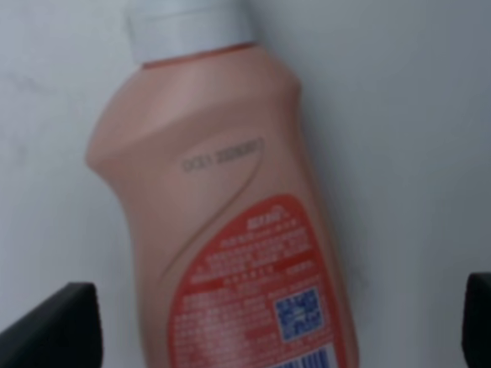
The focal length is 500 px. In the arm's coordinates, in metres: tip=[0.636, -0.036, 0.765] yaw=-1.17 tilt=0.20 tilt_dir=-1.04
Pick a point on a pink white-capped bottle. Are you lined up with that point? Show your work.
Pink white-capped bottle: at (224, 223)
Going straight down, the gripper lands at: (282, 305)
Gap right in the image ≈ -0.013 m
Gap up in the image ≈ 0.022 m
Image right, in the arm's axes = (cos(yaw), sin(yaw)) = (cos(-1.17), sin(-1.17)) = (0.390, -0.921)
Image up, in the arm's axes = (-sin(yaw), cos(yaw)) = (0.921, 0.390)
Move = gap right × image right + gap up × image up = -0.013 × (0.390, -0.921) + 0.022 × (0.921, 0.390) = (0.015, 0.021) m
Goal = tip + move = (0.636, -0.036) + (0.015, 0.021) = (0.651, -0.015) m
Length of the move = √(0.015² + 0.021²) = 0.026 m
Lined up (within 0.02 m)? 0.026 ≥ 0.02, so no
